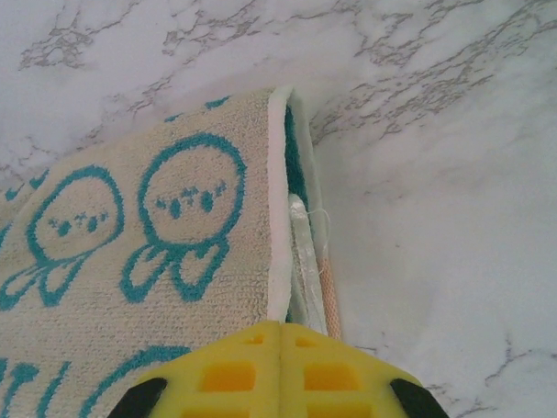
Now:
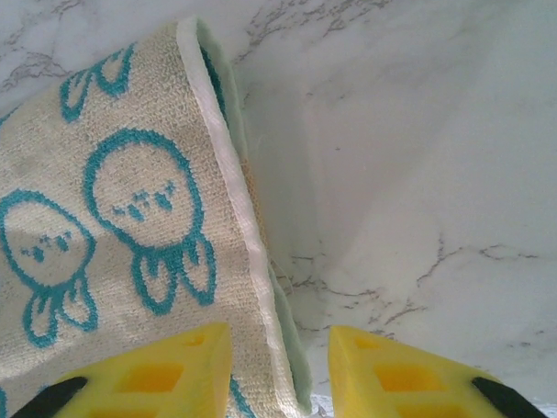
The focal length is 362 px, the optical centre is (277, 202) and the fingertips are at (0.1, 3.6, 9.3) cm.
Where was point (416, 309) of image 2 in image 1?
[485, 408]
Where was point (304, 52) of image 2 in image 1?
[360, 153]
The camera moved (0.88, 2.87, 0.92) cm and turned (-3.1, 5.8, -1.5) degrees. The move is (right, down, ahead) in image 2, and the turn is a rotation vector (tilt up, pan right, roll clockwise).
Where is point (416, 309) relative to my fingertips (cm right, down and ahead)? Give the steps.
In image 1: (485, 408)
Lens distortion: small
Without the rotation = (485, 408) rotated by (3.1, -5.8, 1.5) degrees = (429, 378)
Parallax in y = 378 - 309 = 69 px
Pixels from centre = 378 - 202 = 176 px
Depth = (focal length * move down - pixels from centre * move ahead) / parallax = (362 * 2.87 - 176 * 0.92) / 69 = (1038.94 - 161.92) / 69 = 877.02 / 69 = 12.7 cm
Right of the camera = (x - centre x) * depth / focal length = (416 - 277) * 12.7 / 362 = 4.9 cm
Down from the camera = (y - centre y) * depth / focal length = (309 - 202) * 12.7 / 362 = 3.8 cm
Offset = (right, down, depth) - fingertips = (4.9, 3.8, 12.7) - (0.1, 3.6, 9.3) = (4.8, 0.2, 3.4) cm
Between the fingers? no
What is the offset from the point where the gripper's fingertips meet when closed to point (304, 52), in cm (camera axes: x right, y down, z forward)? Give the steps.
In image 1: (360, 153)
Lens distortion: small
Without the rotation = (360, 153) rotated by (3.1, -5.8, 1.5) degrees = (324, 136)
Parallax in y = 136 - 52 = 84 px
Pixels from centre = 136 - 202 = -66 px
Depth = (focal length * move down - pixels from centre * move ahead) / parallax = (362 * 2.87 - (-66) * 0.92) / 84 = (1038.94 - (-60.72)) / 84 = 1099.66 / 84 = 13.1 cm
Right of the camera = (x - centre x) * depth / focal length = (304 - 277) * 13.1 / 362 = 1.0 cm
Down from the camera = (y - centre y) * depth / focal length = (52 - 202) * 13.1 / 362 = -5.4 cm
Offset = (right, down, depth) - fingertips = (1.0, -5.4, 13.1) - (0.1, 3.6, 9.3) = (0.9, -9.0, 3.8) cm
Between the fingers? no
